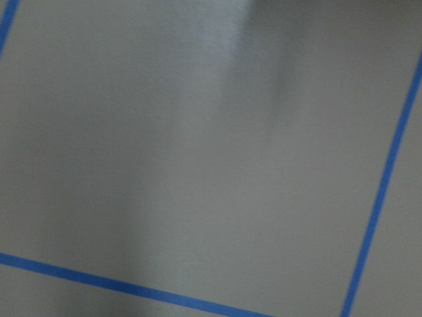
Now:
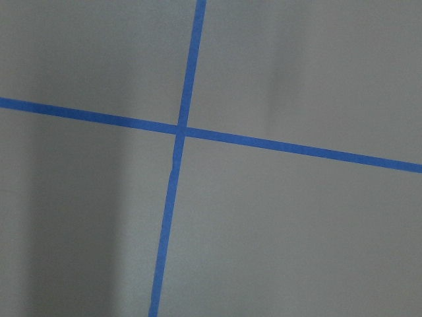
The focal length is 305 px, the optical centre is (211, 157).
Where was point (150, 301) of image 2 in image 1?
out of view
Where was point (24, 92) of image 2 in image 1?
[201, 290]
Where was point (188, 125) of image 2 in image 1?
out of view
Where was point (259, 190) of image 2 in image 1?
out of view
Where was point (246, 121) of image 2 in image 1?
out of view
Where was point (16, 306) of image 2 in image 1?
out of view
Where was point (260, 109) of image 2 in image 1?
out of view
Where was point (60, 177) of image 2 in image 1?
out of view
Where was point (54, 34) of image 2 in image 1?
[239, 234]
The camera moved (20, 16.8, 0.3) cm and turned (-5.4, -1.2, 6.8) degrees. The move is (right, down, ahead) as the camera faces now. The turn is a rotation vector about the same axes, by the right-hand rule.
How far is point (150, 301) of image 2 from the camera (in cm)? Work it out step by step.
In image 1: out of view, so can't triangulate
Depth by eye ≈ 34.2 cm
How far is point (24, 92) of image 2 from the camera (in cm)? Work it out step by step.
In image 1: (201, 290)
Lens distortion: small
Without the rotation = (201, 290) rotated by (5.4, 1.2, -6.8) degrees = (221, 257)
Parallax in x = 221 - 24 = 197 px
Pixels from centre = 221 - 211 = 10 px
Depth = (focal length * move right - pixels from centre * move ahead) / parallax = (305 * 20 - 10 * 0.3) / 197 = (6100 - 3) / 197 = 6097 / 197 = 30.9 cm
